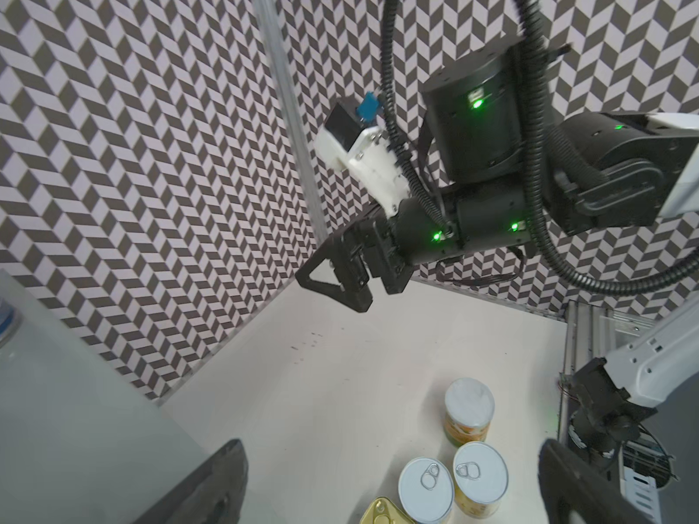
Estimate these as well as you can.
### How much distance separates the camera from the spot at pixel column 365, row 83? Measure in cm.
I'd estimate 67.6 centimeters.

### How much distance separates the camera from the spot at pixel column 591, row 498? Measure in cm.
I'd estimate 5.6 centimeters.

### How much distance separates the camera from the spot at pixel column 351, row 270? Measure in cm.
I'd estimate 24.5 centimeters.

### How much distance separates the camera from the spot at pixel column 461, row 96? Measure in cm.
I'd estimate 17.6 centimeters.

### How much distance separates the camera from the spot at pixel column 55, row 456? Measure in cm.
I'd estimate 18.7 centimeters.

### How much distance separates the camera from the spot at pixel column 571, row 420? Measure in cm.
I'd estimate 42.9 centimeters.

